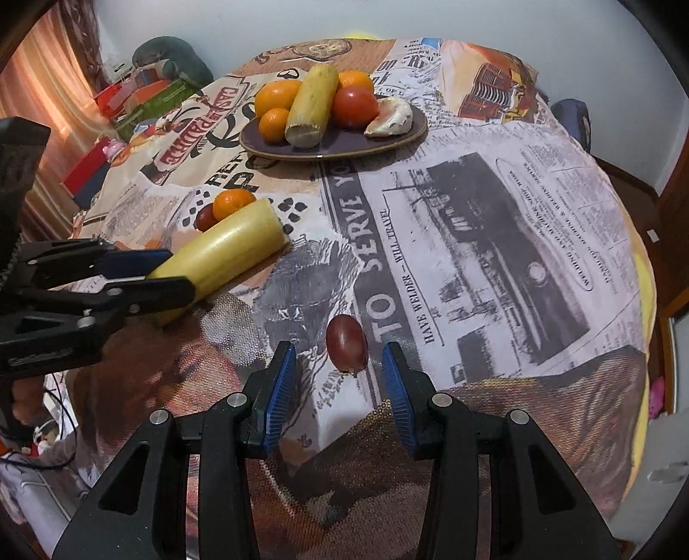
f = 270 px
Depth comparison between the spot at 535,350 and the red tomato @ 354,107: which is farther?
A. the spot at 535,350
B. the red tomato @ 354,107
B.
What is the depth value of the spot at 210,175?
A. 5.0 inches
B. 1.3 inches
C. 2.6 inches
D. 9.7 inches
D.
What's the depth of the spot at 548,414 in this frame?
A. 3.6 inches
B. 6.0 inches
A.
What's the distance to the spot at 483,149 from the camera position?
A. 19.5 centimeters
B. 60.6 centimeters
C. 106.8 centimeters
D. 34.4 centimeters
A.
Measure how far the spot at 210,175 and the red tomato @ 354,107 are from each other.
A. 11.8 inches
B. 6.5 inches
B.
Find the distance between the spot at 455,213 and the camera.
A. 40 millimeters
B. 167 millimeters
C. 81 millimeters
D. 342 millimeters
B.
